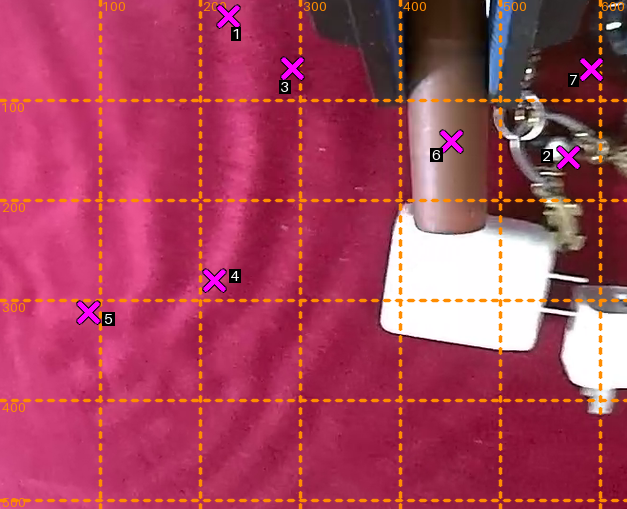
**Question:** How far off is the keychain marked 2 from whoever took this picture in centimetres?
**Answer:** approximately 17.7cm

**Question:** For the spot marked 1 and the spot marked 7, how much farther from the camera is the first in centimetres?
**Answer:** approximately 2.6cm

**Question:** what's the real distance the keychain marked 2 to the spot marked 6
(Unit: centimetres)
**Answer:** approximately 8.7cm

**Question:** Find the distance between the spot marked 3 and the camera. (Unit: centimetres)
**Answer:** approximately 19.8cm

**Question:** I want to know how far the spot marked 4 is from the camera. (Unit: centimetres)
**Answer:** approximately 23.3cm

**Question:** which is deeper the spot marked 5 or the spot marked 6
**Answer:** the spot marked 5

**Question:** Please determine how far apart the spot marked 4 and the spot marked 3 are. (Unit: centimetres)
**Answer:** approximately 8.8cm

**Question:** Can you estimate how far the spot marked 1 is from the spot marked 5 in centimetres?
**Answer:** approximately 14.5cm

